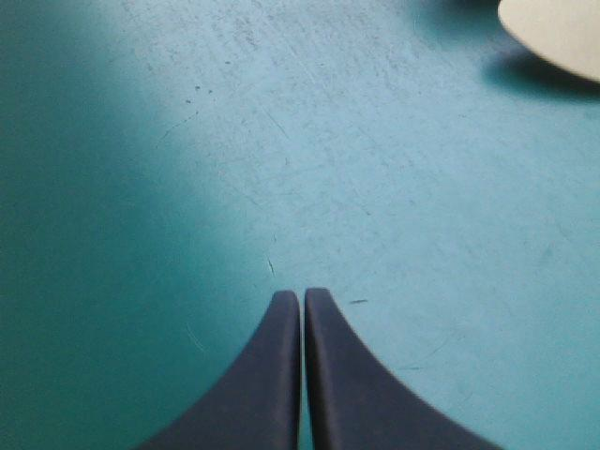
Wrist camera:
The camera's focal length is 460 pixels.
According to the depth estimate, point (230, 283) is 25 cm from the camera.
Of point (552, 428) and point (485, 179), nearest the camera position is point (552, 428).
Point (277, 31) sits 35 cm from the camera.
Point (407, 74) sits 31 cm from the camera.
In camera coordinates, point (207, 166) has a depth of 29 cm.
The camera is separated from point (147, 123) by 31 cm.
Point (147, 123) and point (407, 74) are 18 cm apart.
